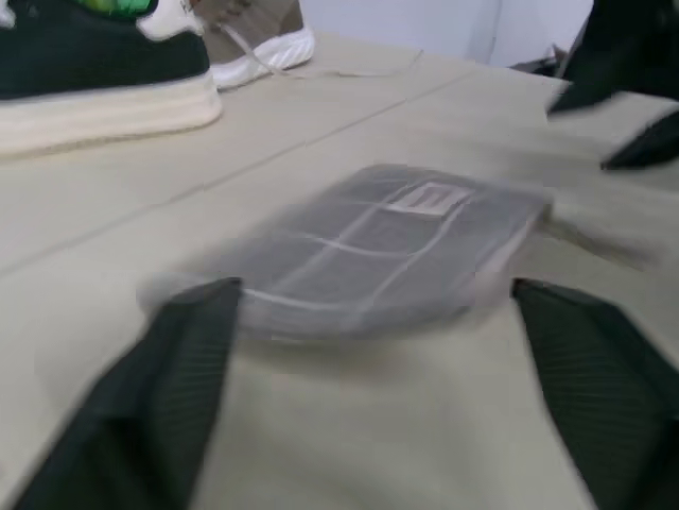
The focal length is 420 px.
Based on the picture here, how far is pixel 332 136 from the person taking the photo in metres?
0.360

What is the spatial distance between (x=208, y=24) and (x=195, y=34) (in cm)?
10.9

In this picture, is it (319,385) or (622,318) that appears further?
(319,385)

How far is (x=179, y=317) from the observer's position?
0.240 ft

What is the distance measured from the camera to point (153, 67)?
1.046ft

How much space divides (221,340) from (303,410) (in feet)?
0.226

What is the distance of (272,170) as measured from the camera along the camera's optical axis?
0.300 meters

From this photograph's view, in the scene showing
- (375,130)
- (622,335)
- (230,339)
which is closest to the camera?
(622,335)

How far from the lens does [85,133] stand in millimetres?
314

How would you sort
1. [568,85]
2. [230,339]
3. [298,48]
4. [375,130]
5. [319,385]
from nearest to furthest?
[230,339] < [319,385] < [568,85] < [375,130] < [298,48]

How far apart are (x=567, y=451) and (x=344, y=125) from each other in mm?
344

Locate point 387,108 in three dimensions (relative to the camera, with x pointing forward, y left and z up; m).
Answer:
(0.428, -0.050, 0.152)

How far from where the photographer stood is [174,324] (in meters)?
0.071

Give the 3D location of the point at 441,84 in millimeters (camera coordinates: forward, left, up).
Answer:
(514, -126, 214)

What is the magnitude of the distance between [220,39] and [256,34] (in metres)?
0.049

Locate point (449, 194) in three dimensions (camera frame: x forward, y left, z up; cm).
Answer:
(22.9, -6.0, 3.4)

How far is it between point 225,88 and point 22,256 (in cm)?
29.2

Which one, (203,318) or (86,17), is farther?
(86,17)

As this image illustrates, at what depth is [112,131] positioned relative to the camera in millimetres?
323

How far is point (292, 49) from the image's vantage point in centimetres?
51.0

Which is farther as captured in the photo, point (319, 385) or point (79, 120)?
point (79, 120)

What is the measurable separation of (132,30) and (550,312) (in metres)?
0.340

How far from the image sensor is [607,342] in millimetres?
69
